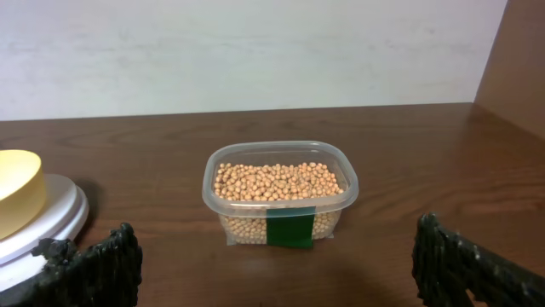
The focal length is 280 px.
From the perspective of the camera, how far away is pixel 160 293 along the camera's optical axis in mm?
255

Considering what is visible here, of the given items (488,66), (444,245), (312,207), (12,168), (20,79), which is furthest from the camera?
(488,66)

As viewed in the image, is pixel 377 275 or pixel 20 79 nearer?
pixel 377 275

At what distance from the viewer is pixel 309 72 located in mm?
594

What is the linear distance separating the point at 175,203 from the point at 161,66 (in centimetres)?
32.2

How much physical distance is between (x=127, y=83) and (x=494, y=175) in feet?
2.201

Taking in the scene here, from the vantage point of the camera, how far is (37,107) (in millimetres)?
569

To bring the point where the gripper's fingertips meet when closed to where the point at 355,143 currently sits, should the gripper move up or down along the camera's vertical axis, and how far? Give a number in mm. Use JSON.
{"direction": "up", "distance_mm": 50}

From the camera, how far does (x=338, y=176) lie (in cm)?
30.6

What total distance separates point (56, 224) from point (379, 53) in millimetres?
617

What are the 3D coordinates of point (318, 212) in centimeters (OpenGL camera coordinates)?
(4.5, -5.6, -25.6)

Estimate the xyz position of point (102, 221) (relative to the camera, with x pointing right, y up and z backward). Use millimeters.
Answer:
(-203, -84, -334)

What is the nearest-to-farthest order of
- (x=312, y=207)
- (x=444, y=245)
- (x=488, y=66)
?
1. (x=444, y=245)
2. (x=312, y=207)
3. (x=488, y=66)

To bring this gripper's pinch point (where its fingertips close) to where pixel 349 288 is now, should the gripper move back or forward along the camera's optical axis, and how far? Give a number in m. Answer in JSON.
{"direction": "forward", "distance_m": 0.163}

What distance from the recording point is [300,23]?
0.542 meters

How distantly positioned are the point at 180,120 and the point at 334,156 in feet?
1.212

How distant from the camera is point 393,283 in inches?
10.31

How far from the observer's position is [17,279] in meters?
0.247

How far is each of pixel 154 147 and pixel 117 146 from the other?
6.6cm

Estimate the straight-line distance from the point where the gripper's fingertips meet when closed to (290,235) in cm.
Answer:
19.9

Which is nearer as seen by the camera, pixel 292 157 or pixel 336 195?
pixel 336 195

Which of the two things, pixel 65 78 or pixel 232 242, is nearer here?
pixel 232 242

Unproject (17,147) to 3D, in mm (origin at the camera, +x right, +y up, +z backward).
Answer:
(-453, 9, -491)

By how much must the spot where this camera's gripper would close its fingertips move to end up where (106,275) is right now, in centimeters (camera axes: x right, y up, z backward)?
(-4.7, -0.1, 1.6)

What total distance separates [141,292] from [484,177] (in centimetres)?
47.0

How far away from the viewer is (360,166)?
1.416 ft

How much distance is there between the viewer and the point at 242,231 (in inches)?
11.16
